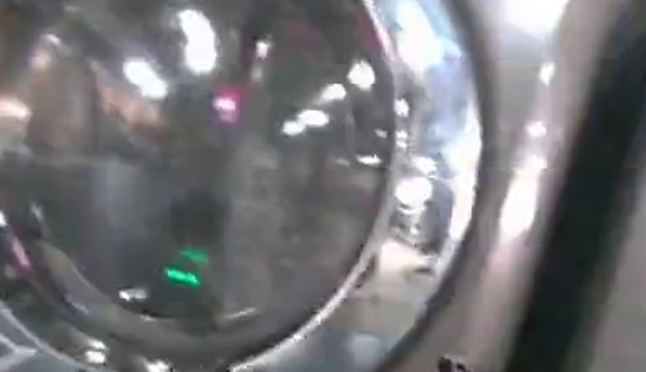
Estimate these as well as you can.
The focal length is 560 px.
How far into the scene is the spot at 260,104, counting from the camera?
Depth: 488 mm.
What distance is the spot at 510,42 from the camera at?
444 mm, roughly.
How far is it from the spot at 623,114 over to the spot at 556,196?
Around 77 mm.
